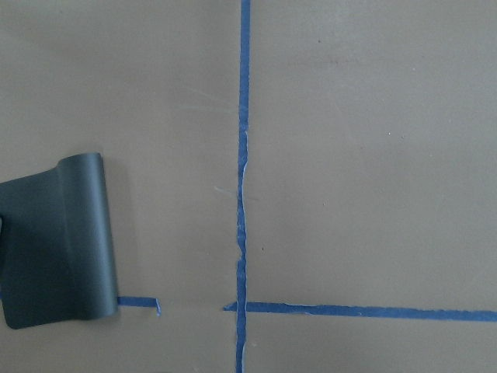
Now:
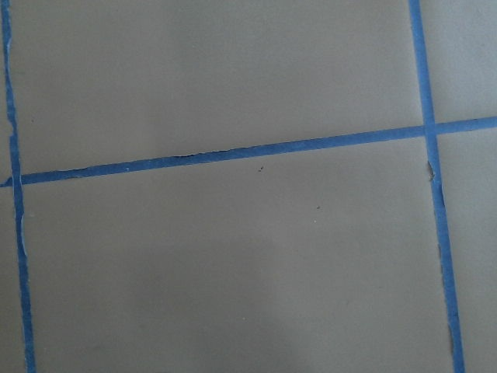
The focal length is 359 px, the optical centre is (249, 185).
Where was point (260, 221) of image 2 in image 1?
out of view
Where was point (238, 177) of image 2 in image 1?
[480, 340]
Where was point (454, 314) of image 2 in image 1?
out of view
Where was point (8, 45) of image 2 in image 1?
[243, 168]
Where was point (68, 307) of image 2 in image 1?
out of view
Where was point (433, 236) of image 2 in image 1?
out of view
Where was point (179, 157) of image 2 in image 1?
[416, 309]
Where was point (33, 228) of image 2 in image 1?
[252, 357]
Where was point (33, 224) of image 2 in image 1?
[253, 352]
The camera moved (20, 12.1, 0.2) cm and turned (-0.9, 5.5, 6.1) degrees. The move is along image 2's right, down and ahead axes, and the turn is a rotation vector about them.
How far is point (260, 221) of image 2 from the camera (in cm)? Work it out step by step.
Same point in image 1: out of view, so can't triangulate
Estimated depth ≈ 34.0 cm
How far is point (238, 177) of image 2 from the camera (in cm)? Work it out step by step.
Same point in image 1: (480, 340)
Lens distortion: small
With the camera's turn undone = (480, 340) rotated by (0.9, -5.5, -6.1) degrees = (446, 303)
Disparity in x = 446 - 238 = 208 px
Pixels from centre = 446 - 249 = 197 px
Depth = (focal length · move right - pixels from centre · move ahead) / disparity = (359 · 20 - 197 · 0.2) / 208 = (7180 - 39.4) / 208 = 7140.6 / 208 = 34.3 cm
